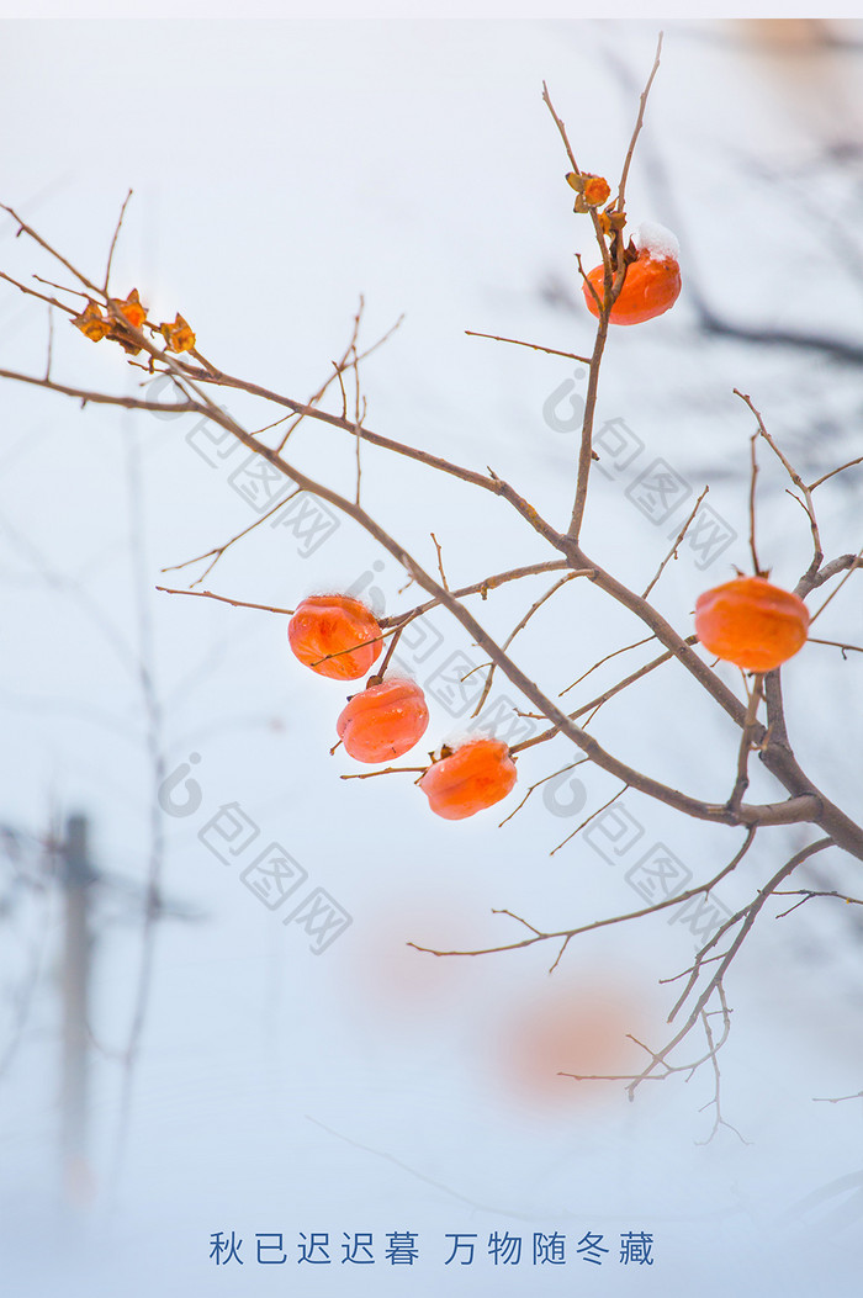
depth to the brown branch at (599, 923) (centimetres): 83.3
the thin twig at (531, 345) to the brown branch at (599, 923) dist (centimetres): 34.9
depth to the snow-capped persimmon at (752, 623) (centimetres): 71.5
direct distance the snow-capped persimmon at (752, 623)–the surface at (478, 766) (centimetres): 18.7
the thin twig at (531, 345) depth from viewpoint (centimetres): 81.5
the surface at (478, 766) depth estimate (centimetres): 81.1
